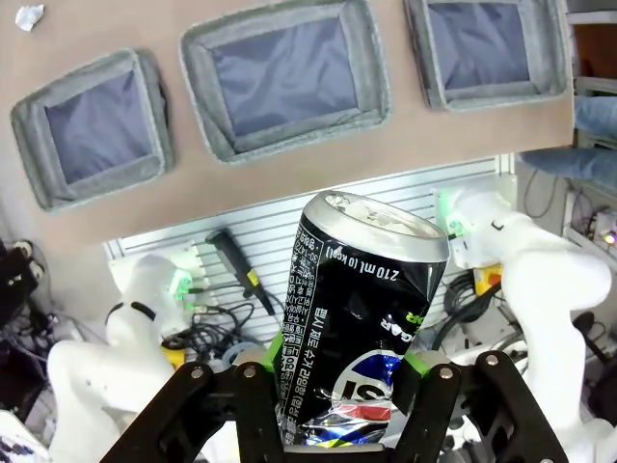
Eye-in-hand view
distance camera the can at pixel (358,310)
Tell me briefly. Maybe 10.0cm.
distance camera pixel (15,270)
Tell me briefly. Maybe 132.4cm.
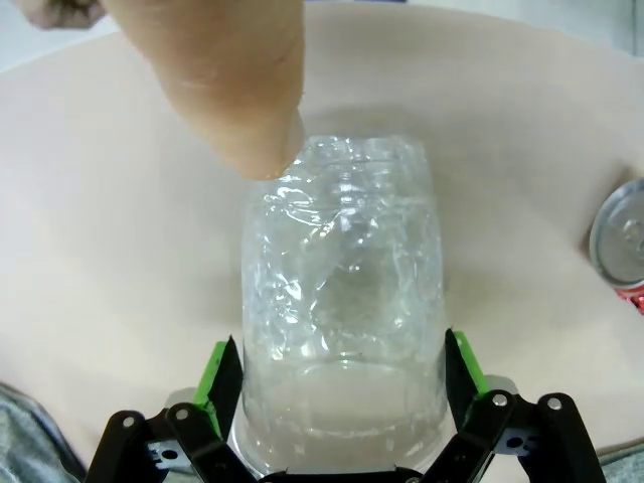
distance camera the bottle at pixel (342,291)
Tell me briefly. Maybe 14.7cm.
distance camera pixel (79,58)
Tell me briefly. Maybe 13.8cm.
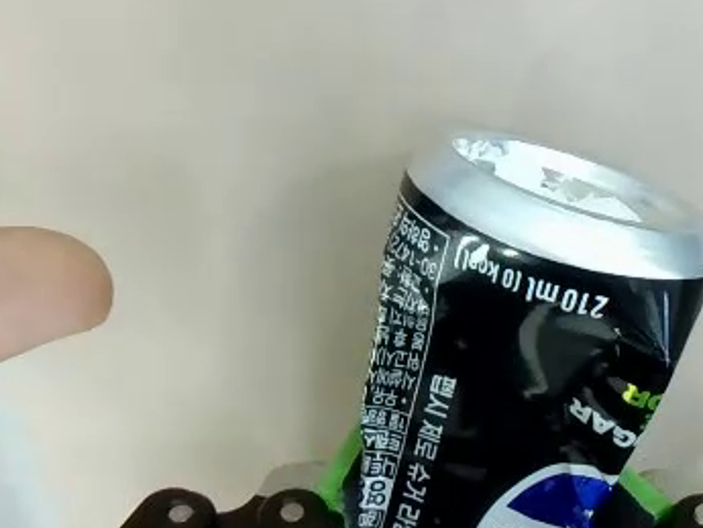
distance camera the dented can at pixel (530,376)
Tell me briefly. Maybe 9.9cm.
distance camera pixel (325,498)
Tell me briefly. Maybe 11.4cm.
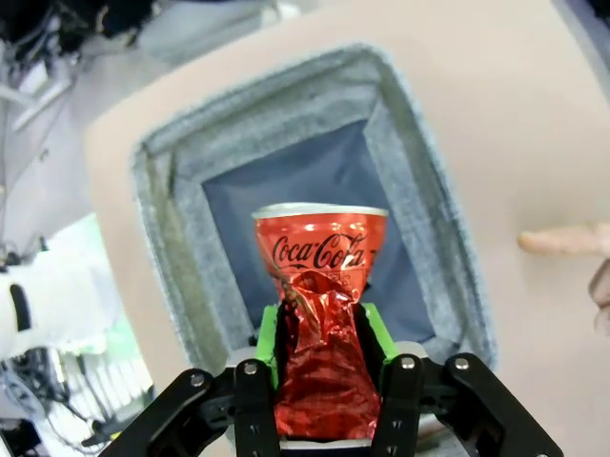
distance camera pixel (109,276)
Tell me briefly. Maybe 48.5cm.
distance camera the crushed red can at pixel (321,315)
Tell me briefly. Maybe 12.7cm.
